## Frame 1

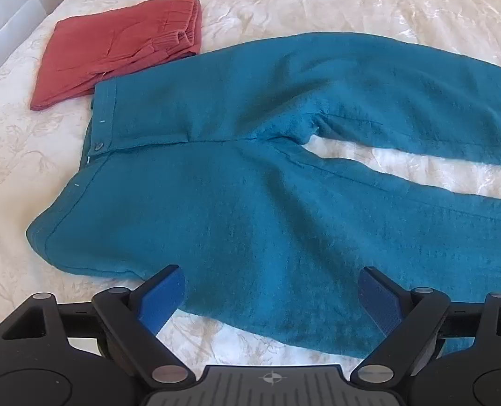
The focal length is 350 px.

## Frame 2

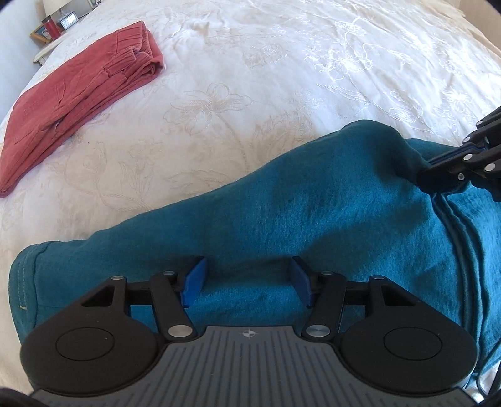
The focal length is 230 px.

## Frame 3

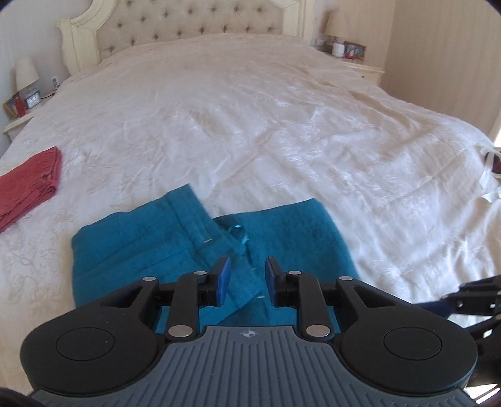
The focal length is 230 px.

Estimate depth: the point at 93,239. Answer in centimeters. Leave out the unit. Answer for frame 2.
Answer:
13.7
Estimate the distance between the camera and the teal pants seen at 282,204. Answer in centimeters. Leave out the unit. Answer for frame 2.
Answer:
13.2
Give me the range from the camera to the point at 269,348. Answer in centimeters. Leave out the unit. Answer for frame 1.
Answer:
32.1
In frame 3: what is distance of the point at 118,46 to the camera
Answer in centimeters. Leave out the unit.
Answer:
109.8
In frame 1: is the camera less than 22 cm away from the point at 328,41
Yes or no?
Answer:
no
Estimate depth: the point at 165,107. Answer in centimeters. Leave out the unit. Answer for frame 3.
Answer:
61.4
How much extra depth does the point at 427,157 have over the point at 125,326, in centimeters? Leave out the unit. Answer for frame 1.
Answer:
31.4
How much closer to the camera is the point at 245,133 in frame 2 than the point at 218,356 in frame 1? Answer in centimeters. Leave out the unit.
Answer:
14.2
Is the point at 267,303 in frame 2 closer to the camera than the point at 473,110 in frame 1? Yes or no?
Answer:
yes
